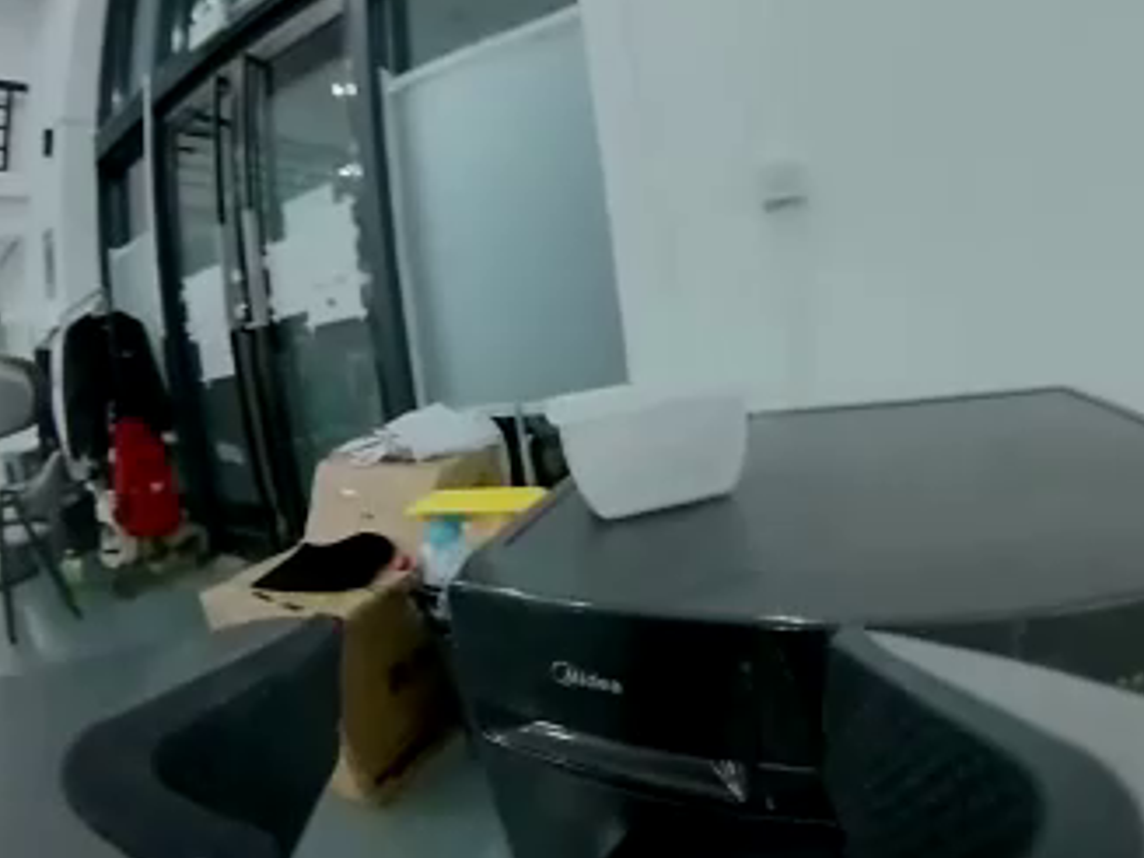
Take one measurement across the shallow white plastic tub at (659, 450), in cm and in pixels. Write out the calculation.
Actual size ~ 14.9 cm
Opposite edges: (567, 462), (745, 427)
Apparent size = sqrt((745 - 567)**2 + (462 - 427)**2) = 181 px
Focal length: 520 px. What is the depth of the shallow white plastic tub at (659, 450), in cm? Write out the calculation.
Depth = focal length * actual size / apparent size = 520 * 14.9 / 181 = 42.8 cm
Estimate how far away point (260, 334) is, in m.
2.109
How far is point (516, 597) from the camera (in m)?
0.320
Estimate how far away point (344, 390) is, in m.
2.009
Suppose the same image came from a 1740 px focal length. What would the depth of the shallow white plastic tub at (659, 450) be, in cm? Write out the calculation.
Depth = focal length * actual size / apparent size = 1740 * 14.9 / 181 = 143.2 cm
